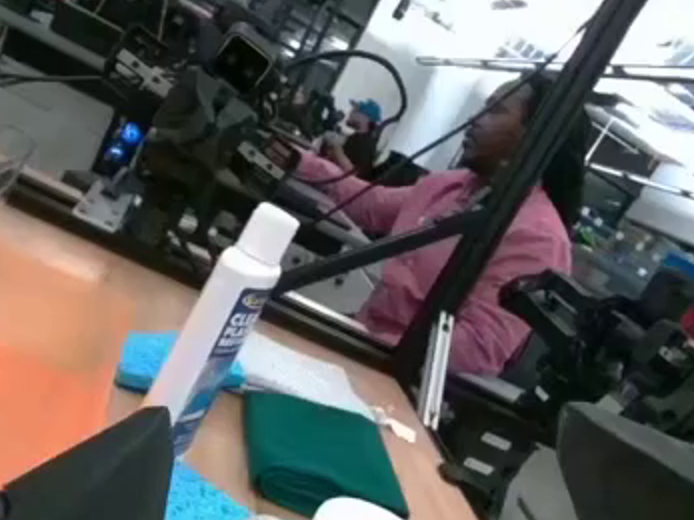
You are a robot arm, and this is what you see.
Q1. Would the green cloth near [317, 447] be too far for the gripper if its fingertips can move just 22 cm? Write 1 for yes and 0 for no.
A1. 1

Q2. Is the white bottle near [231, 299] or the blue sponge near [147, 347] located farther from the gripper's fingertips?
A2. blue sponge

